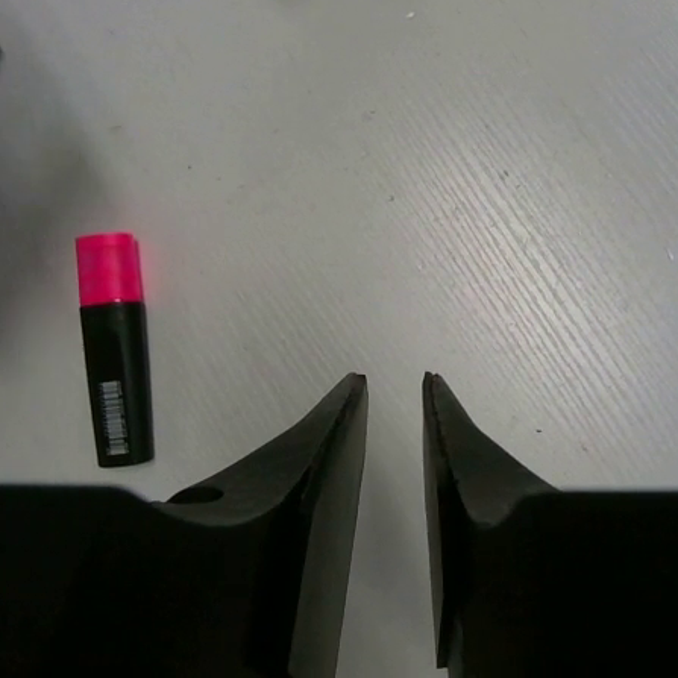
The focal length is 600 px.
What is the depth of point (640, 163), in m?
0.271
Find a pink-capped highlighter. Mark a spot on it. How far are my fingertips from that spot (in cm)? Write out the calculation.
Where the fingertips would meet: pixel (393, 389), depth ≈ 14.9 cm
Pink-capped highlighter: pixel (116, 352), depth ≈ 26.2 cm
Ahead = object depth - fingertip depth = 26.2 - 14.9 = 11.3 cm
Right of the fingertips ≈ -12.8 cm
Down from the fingertips ≈ -0.3 cm
Total distance = sqrt(ahead^2 + right^2 + down^2) = sqrt(11.3^2 + (-12.8)^2 + (-0.3)^2) = 17.1 cm
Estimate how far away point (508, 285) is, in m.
0.270
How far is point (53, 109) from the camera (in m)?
0.288
